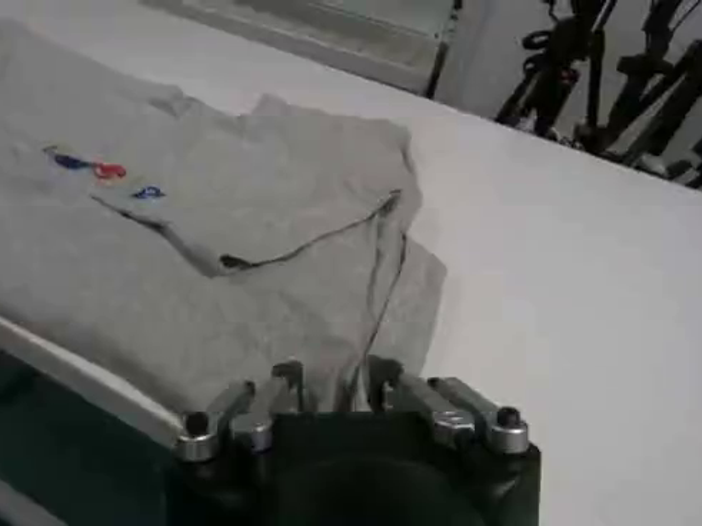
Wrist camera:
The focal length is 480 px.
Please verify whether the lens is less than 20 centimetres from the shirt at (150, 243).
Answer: No
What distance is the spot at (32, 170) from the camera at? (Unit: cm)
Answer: 35.2 centimetres
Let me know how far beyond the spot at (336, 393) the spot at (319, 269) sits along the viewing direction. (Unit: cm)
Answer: 8.1 centimetres
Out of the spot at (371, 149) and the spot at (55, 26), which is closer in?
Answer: The spot at (371, 149)
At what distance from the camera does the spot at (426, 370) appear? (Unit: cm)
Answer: 27.8 centimetres
